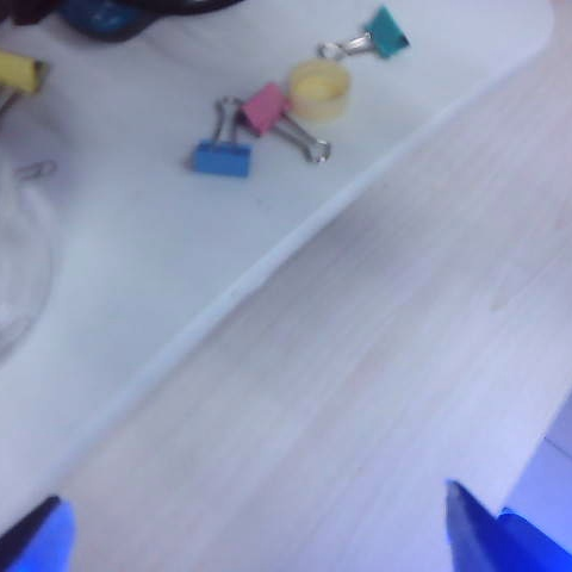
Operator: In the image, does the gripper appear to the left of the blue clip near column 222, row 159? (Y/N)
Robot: N
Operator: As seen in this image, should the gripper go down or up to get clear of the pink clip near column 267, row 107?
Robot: down
